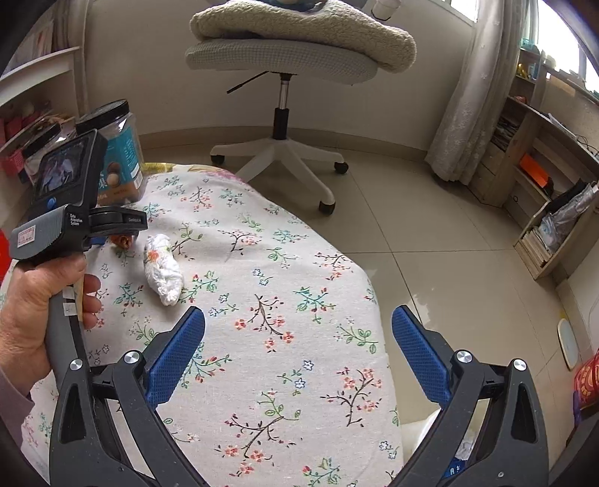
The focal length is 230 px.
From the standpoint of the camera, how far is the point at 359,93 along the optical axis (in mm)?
973

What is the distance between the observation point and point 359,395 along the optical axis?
0.164m

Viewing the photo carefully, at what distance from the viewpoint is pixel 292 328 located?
20.4 cm

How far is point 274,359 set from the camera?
0.596 feet

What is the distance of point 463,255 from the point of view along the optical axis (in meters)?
0.719

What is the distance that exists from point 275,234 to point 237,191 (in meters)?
0.100

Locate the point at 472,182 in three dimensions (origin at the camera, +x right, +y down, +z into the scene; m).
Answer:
(1.088, -0.395, 1.117)

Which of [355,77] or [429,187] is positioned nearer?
[355,77]

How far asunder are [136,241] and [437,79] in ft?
4.899

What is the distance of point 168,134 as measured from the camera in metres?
0.980

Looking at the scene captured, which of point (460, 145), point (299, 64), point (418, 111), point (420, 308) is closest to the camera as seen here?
point (299, 64)

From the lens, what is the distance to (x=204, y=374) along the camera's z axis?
0.162 metres

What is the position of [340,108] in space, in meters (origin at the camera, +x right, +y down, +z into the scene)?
(0.212, -0.707, 1.032)

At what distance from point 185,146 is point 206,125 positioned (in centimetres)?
15.5

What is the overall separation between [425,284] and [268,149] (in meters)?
0.665

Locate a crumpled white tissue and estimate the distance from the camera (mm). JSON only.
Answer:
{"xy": [163, 268], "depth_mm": 200}

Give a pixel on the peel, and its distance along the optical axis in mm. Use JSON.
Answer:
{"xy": [122, 240], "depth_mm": 226}

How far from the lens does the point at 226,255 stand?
0.836 feet

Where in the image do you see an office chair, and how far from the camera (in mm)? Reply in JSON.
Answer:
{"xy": [296, 60], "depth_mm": 382}

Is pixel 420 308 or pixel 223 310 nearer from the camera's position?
pixel 223 310
